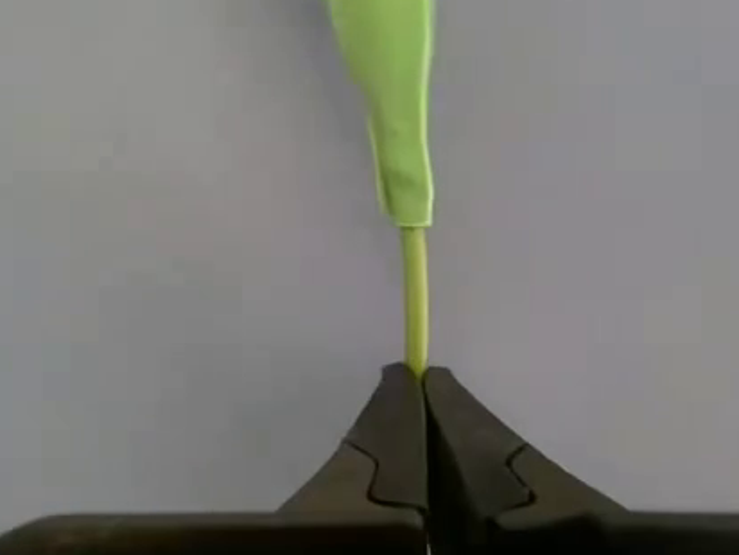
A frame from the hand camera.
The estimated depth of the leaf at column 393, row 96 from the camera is 10.1 cm.
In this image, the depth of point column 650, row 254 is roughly 13.0 cm.
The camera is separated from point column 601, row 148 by 13.0 cm.
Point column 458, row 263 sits 12.2 cm from the camera.
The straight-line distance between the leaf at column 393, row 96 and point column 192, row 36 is 4.5 cm.
